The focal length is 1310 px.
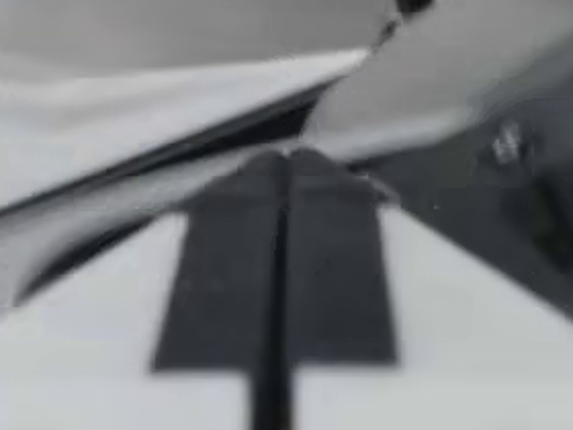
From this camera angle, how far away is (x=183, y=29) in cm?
89.0

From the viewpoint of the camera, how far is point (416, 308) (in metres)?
0.081

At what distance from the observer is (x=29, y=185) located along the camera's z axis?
86.0cm

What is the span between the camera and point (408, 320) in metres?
0.079

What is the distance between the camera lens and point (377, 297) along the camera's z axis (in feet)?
0.268

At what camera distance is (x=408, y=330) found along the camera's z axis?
7.7 centimetres

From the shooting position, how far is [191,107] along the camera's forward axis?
889mm

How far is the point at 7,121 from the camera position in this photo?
0.935m
